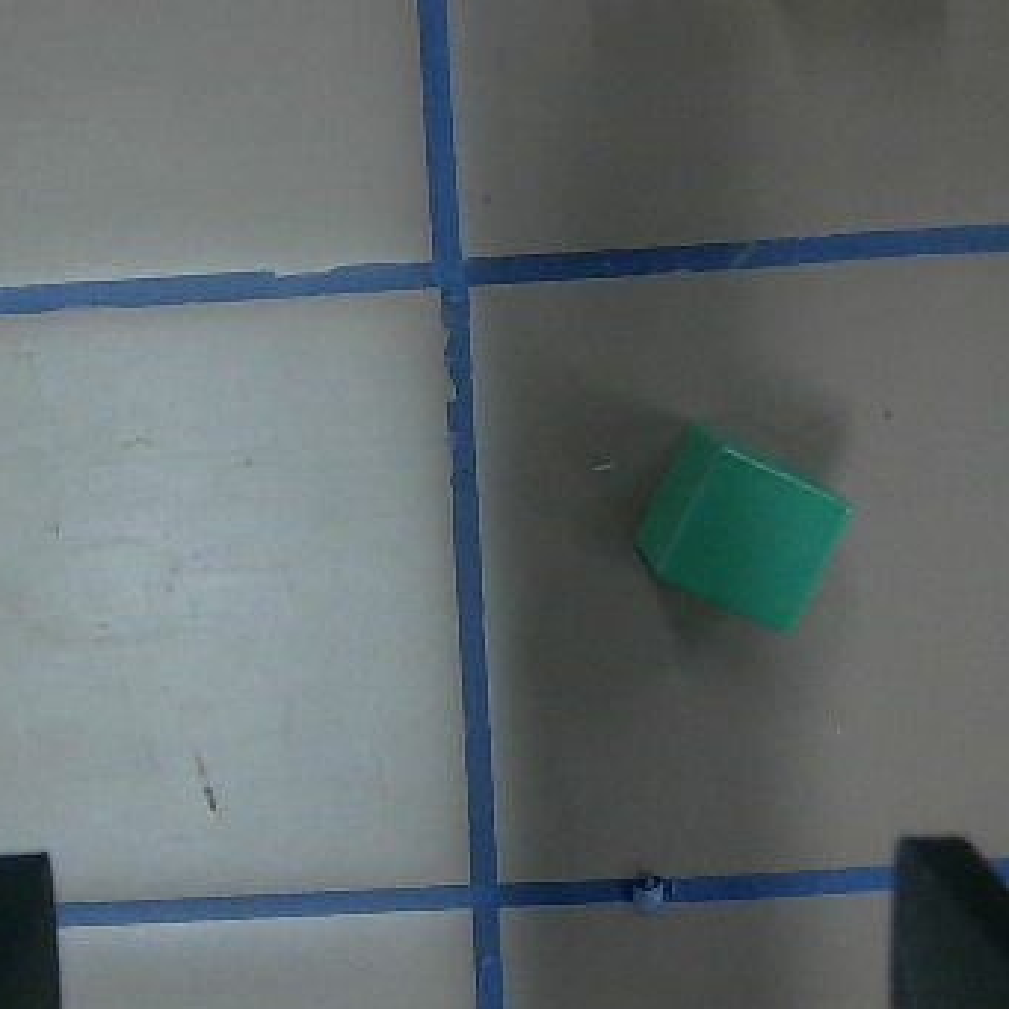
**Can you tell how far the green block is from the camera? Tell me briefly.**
Around 18.5 inches.

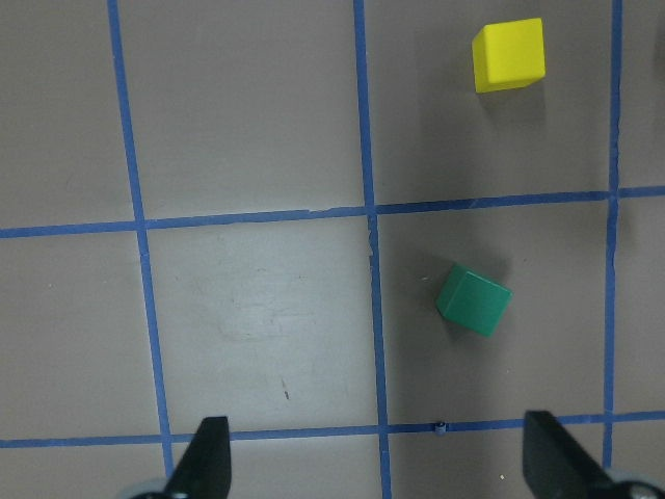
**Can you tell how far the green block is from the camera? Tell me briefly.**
Around 18.5 inches.

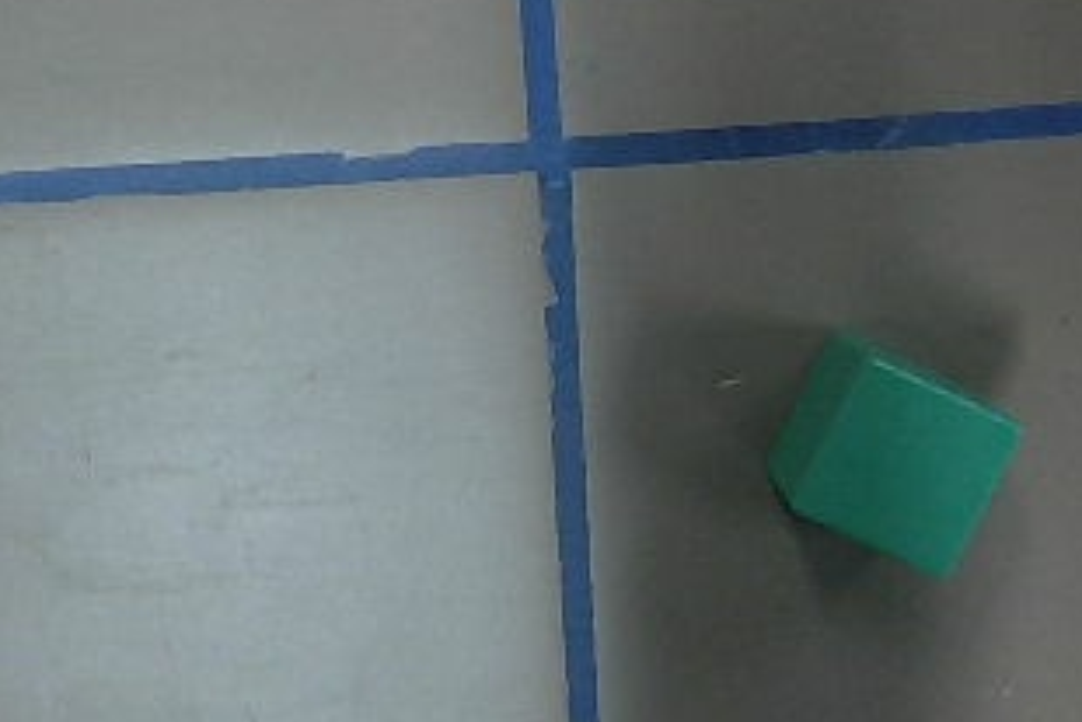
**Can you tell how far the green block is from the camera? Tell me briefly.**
Around 18.6 inches.

